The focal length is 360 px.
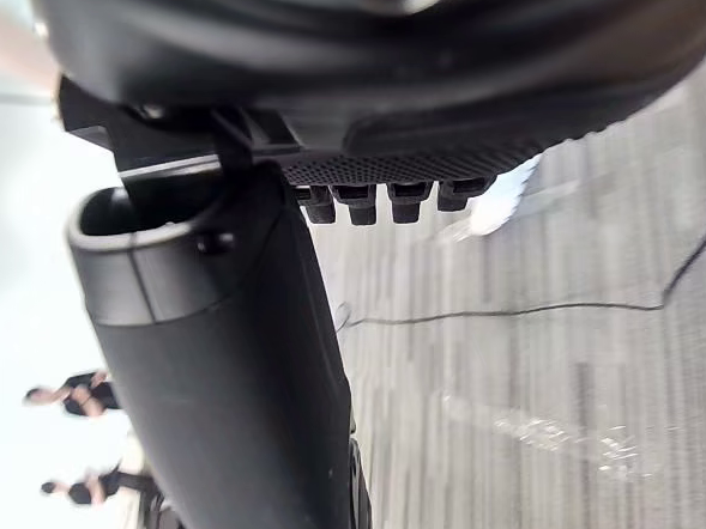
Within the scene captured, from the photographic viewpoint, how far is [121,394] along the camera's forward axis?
51 mm

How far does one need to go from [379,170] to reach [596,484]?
85.1cm

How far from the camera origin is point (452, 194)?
0.108m

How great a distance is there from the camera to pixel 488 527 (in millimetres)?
837

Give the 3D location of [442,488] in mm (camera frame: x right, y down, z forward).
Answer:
(251, 627, 984)

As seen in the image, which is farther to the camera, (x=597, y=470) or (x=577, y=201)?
(x=577, y=201)

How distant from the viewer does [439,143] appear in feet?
0.220

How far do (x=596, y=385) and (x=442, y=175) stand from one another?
2.637 ft

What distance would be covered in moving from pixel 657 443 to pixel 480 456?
412 millimetres

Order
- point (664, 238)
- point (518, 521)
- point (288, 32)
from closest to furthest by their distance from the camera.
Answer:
1. point (288, 32)
2. point (664, 238)
3. point (518, 521)

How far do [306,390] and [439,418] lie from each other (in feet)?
3.623

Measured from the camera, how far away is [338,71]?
5.3 centimetres

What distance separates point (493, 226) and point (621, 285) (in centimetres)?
34.0

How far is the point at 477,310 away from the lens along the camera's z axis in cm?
99.1

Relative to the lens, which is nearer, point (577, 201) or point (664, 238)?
point (664, 238)

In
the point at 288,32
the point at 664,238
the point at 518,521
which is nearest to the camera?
the point at 288,32

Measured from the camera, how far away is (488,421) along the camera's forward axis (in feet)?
2.926

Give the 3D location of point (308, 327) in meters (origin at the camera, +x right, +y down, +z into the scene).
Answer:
(-0.008, 0.011, 0.066)

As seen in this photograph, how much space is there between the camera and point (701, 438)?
0.531 metres

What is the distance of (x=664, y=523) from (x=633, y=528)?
5.6cm

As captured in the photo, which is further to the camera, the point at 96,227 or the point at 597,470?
the point at 597,470

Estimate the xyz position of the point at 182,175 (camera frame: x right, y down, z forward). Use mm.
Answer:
(-25, -13, 55)

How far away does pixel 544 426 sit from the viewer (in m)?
0.763
